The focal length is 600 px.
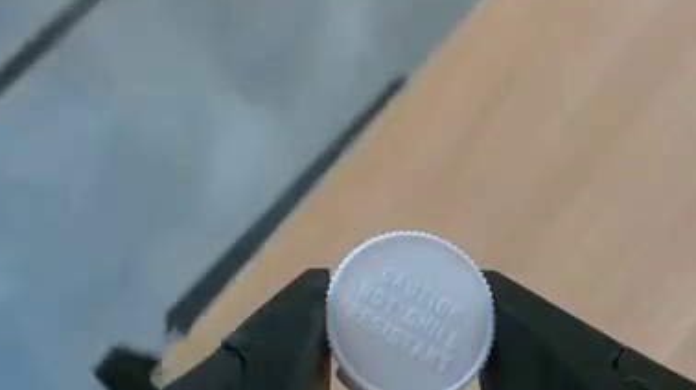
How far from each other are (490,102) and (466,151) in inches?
0.95

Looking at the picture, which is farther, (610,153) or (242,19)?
(242,19)

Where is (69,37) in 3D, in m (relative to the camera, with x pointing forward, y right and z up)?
(1.599, -0.745, 0.421)

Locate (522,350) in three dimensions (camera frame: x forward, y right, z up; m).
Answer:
(0.082, 0.024, -0.021)

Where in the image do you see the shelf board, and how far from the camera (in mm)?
(685, 100), 225 mm

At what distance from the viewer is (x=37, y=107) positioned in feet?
5.013

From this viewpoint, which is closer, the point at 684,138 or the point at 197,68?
the point at 684,138

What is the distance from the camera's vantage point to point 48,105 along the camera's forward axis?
5.004ft

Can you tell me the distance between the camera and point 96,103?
150.5 cm

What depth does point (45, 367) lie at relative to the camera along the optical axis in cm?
127.0

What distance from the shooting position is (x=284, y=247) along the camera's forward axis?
22.7 centimetres

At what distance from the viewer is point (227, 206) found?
1.345m

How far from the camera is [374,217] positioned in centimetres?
22.6

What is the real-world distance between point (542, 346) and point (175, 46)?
158.3 cm

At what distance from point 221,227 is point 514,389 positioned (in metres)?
1.281

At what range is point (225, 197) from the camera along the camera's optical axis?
1.354m

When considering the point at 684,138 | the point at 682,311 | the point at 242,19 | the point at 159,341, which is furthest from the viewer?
the point at 242,19

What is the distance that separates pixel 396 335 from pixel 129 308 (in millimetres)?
1315
